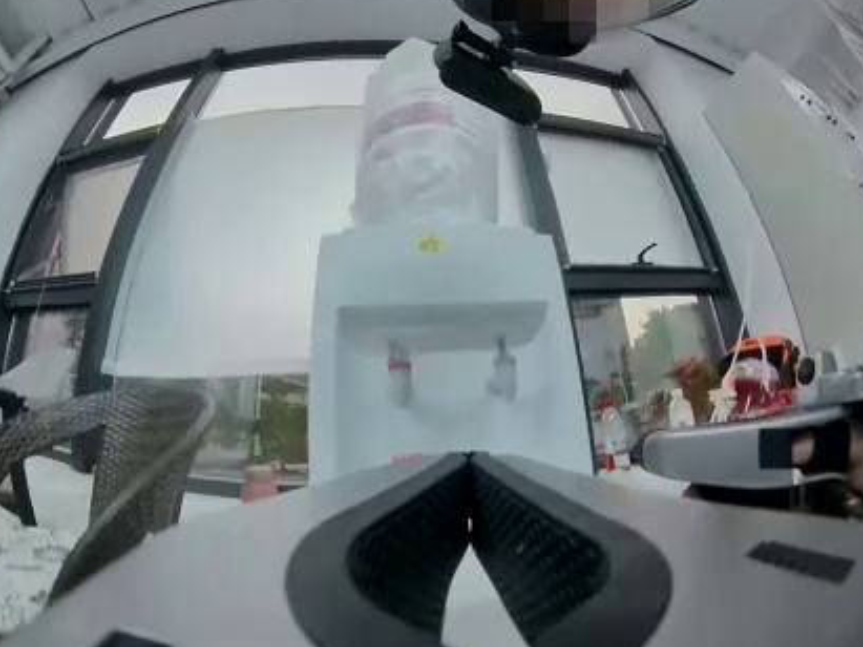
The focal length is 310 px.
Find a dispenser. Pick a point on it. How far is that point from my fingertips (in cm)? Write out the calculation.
Where the fingertips would meet: at (482, 445), depth ≈ 11.0 cm
Dispenser: at (425, 345), depth ≈ 36.3 cm
Ahead = object depth - fingertip depth = 36.3 - 11.0 = 25.3 cm
Right of the fingertips ≈ -4.9 cm
Down from the fingertips ≈ 0.0 cm
Straight-line distance = √(ahead² + right² + down²) = √(25.3² + (-4.9)² + 0.0²) = 25.8 cm
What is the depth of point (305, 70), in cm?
146.1
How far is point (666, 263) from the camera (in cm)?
127.2
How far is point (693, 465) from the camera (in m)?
0.126
